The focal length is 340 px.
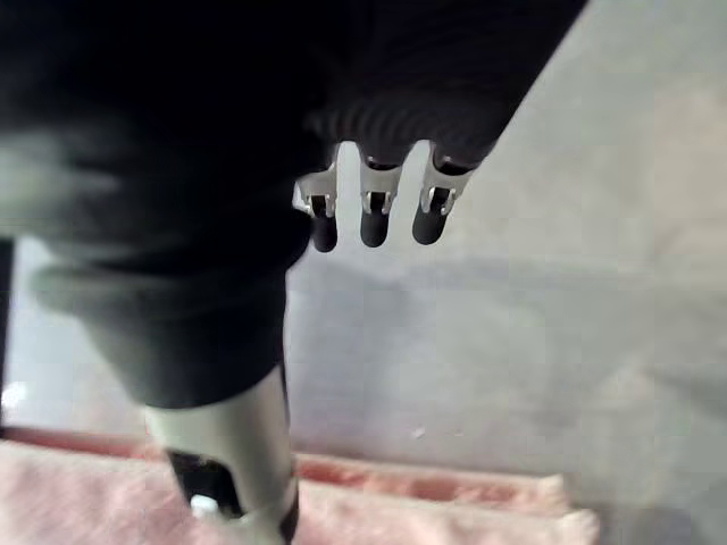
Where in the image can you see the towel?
(432,500)

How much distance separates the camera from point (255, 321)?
66 mm

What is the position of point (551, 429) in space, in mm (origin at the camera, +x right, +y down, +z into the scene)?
(149, 111, 262)

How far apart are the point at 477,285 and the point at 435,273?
0.105ft

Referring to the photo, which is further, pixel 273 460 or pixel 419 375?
pixel 419 375

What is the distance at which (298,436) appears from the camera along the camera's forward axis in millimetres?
268

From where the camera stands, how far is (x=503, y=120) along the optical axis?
7.8 centimetres

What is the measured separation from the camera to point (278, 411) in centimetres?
8.5

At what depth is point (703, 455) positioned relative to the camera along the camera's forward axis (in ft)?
0.853

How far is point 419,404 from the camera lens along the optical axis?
0.263m

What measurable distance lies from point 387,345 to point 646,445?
0.214 meters

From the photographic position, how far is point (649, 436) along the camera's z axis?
260 millimetres

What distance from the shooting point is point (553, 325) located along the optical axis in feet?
0.829

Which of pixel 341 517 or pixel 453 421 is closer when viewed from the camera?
pixel 341 517

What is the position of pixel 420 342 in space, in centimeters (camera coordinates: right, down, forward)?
(4.9, 4.4, 25.8)

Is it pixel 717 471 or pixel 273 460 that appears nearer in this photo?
pixel 273 460

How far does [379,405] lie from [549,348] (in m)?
0.134

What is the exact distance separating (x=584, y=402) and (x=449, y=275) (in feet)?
0.467
